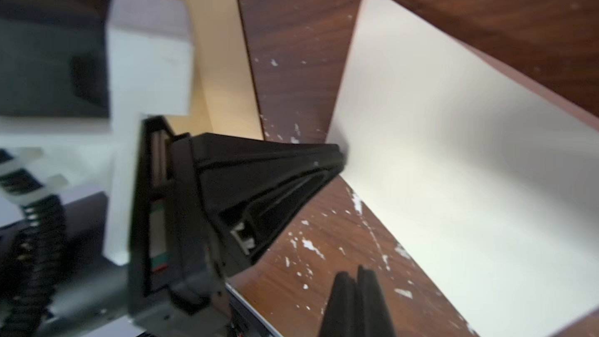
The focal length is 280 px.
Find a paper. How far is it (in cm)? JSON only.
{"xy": [531, 215], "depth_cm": 11.7}
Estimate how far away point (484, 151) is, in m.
0.125
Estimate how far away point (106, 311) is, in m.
0.128
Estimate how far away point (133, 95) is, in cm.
8.7
